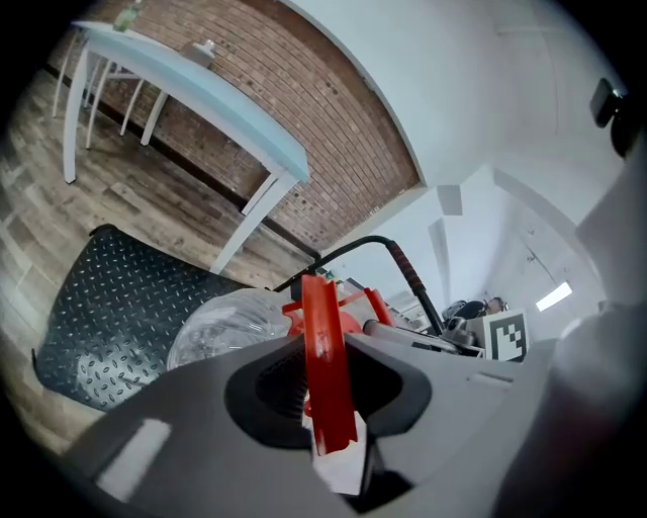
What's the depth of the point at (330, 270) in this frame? roughly 158 cm
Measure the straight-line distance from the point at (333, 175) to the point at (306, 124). roughly 43 cm
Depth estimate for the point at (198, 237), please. roughly 77 cm
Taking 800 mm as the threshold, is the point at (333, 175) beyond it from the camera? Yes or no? yes
